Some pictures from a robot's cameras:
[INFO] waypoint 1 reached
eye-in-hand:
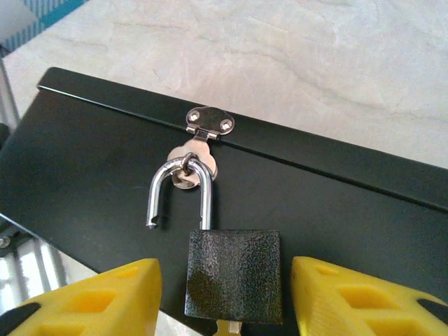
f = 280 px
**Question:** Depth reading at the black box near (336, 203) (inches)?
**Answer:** approx. 4.1 in

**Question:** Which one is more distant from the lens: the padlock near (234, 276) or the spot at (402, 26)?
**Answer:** the spot at (402, 26)

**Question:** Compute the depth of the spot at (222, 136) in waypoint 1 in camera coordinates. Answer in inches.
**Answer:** approx. 4.8 in

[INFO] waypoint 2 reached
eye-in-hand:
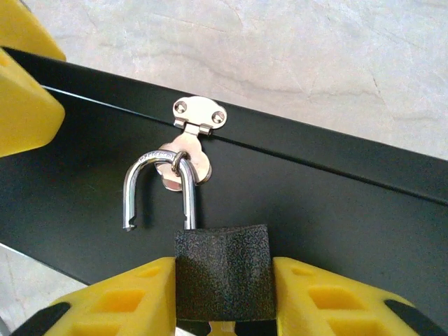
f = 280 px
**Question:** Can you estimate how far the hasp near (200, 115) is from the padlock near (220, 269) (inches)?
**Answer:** approx. 2.2 in

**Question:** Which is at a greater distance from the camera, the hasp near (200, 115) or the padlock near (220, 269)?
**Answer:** the hasp

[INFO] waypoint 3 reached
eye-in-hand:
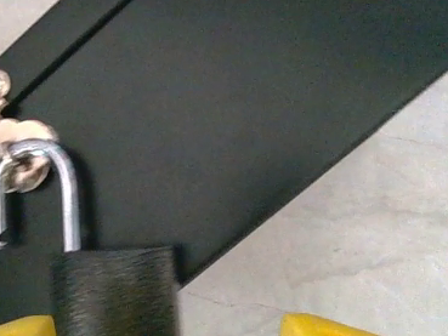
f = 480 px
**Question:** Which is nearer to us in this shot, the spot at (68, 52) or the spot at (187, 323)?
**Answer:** the spot at (68, 52)

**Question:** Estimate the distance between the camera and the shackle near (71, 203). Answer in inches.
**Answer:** approx. 5.5 in

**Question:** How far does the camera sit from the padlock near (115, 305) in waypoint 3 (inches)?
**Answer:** approx. 5.0 in

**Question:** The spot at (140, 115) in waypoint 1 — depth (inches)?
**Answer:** approx. 5.4 in

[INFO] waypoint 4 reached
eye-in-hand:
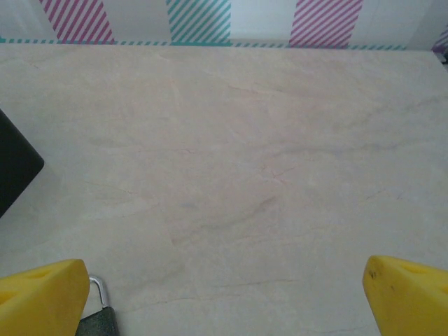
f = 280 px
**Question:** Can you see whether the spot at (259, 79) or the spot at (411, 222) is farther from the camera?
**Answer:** the spot at (259, 79)

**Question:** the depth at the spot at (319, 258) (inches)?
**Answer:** approx. 8.3 in

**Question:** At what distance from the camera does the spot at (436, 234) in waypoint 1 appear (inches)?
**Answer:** approx. 3.6 in

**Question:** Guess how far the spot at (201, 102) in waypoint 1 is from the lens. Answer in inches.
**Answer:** approx. 13.7 in

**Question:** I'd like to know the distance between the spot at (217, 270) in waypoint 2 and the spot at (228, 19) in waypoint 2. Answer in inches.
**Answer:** approx. 12.7 in

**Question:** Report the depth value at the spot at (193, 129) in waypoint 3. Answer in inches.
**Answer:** approx. 5.6 in

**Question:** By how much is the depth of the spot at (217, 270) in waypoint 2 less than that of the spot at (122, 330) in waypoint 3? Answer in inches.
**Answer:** 1.6 in

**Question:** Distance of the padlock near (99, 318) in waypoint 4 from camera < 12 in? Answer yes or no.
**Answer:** yes

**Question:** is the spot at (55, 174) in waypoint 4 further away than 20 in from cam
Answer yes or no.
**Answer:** no

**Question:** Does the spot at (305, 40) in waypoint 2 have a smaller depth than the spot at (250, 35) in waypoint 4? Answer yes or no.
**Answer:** yes

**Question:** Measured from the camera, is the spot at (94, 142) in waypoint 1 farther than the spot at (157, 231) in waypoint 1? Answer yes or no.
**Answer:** yes

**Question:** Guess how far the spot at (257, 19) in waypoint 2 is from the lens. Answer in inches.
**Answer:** approx. 12.7 in

